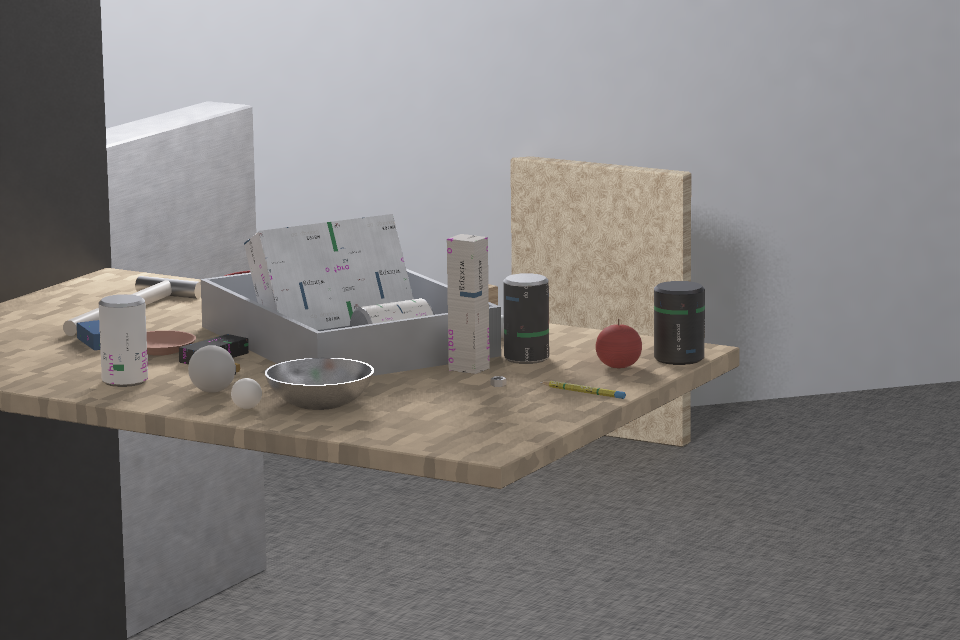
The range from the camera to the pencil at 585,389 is 4.5 m.
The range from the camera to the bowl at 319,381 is 4.5 m.
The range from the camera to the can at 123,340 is 4.5 m.
